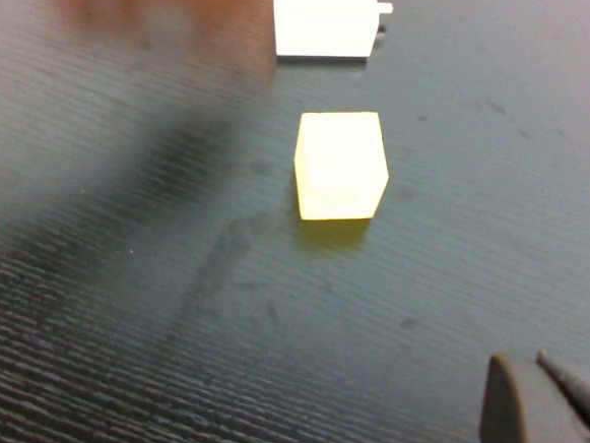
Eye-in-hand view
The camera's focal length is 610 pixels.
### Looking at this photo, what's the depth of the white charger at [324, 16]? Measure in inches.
13.5 in

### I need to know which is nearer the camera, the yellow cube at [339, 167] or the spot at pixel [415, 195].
The yellow cube at [339, 167]

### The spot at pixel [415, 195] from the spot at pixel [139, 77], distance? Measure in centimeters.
16.0 cm

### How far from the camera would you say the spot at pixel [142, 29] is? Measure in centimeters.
35.0 cm

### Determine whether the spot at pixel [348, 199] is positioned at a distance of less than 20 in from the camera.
Yes

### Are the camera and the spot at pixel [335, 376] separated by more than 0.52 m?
No

